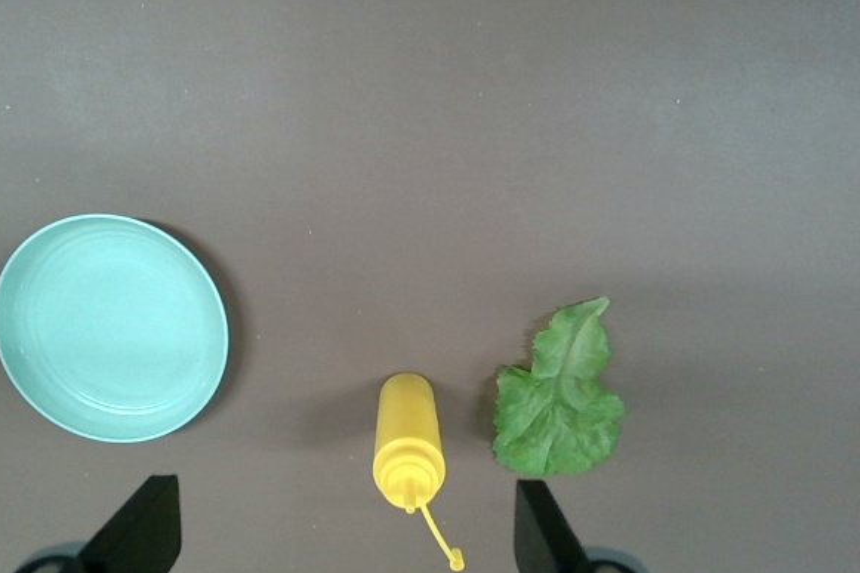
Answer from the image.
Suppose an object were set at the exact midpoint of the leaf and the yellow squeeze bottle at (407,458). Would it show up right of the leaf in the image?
no

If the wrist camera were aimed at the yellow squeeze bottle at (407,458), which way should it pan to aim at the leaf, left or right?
right

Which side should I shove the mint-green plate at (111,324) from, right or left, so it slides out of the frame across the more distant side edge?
left

